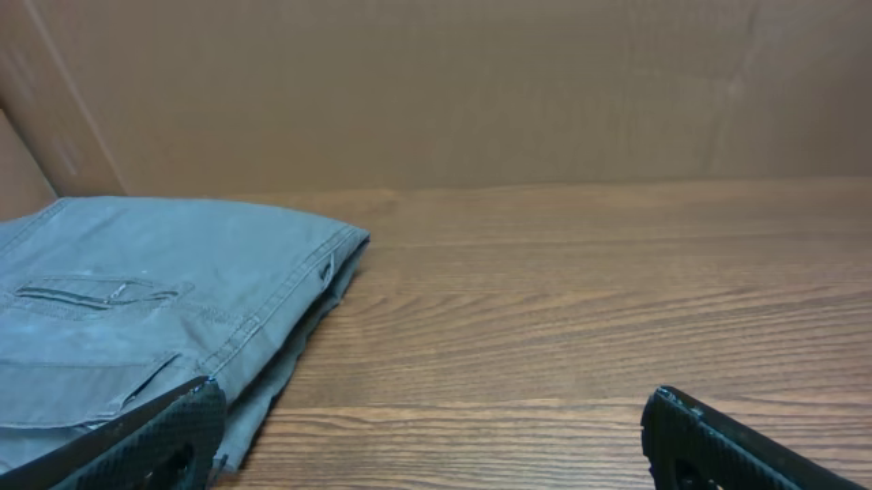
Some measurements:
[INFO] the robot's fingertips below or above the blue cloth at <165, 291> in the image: Below.
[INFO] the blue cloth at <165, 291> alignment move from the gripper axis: 18.8 centimetres to the left / 9.0 centimetres down.
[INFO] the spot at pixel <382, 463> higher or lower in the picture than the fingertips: Lower.
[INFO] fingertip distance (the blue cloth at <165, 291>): 28.1 centimetres.
